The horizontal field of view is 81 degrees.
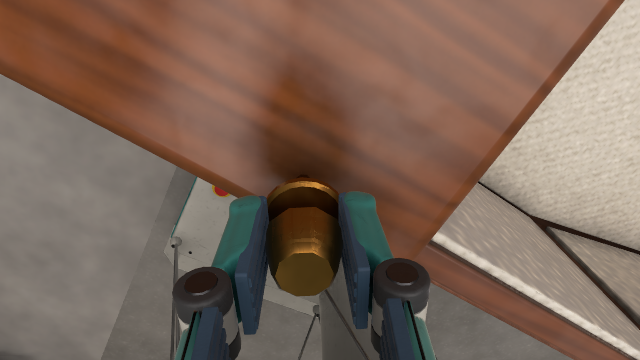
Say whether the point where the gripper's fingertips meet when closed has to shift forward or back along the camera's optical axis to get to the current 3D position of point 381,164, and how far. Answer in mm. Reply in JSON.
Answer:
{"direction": "forward", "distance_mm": 39}

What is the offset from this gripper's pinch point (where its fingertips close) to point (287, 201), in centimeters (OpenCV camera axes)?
(-0.7, -1.4, 1.2)

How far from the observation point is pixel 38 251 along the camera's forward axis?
119.1cm

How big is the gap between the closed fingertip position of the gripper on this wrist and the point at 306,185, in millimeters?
23

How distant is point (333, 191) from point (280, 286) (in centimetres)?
4.2

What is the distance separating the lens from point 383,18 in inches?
5.73

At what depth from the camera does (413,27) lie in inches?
5.80

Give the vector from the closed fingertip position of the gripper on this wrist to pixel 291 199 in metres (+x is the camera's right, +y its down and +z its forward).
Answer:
(-0.005, -0.015, 0.011)

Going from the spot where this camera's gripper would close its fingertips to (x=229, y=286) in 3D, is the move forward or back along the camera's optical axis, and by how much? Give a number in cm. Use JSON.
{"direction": "back", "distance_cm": 3.6}

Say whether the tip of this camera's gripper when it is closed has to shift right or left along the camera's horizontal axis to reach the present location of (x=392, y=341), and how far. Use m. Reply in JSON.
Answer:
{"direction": "right", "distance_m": 0.022}

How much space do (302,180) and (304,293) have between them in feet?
0.138

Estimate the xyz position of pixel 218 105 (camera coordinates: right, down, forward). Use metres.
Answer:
(-0.043, -0.031, 0.159)

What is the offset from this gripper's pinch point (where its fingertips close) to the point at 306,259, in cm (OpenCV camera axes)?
(0.1, 0.2, -1.5)

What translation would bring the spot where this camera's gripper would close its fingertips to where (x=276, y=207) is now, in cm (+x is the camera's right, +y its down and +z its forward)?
(-1.1, -1.2, 1.3)

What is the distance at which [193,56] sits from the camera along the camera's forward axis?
0.490 feet

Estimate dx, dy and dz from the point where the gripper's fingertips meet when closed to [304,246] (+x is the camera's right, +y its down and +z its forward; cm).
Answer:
(0.1, -0.2, -1.6)

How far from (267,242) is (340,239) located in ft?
0.084

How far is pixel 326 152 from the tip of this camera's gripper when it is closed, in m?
0.051

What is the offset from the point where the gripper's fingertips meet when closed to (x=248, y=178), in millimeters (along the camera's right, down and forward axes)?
(-28, -23, 40)

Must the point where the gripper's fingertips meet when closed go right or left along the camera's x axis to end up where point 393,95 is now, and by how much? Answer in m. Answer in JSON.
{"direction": "right", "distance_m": 0.037}
